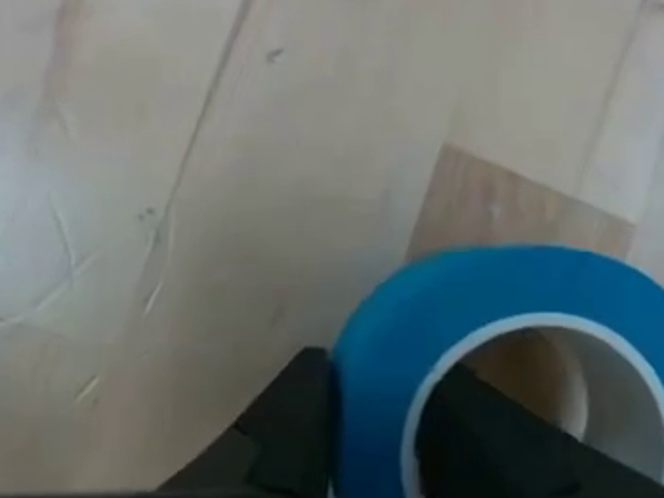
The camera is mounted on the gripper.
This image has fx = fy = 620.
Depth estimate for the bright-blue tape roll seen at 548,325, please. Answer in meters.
roughly 0.091m

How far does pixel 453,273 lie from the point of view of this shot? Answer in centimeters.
roughly 8.9cm

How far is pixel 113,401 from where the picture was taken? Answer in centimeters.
roughly 9.6cm

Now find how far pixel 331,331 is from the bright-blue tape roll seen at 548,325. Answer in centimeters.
roughly 3.5cm

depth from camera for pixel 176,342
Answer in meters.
roughly 0.099m

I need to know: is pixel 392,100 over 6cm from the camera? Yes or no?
yes

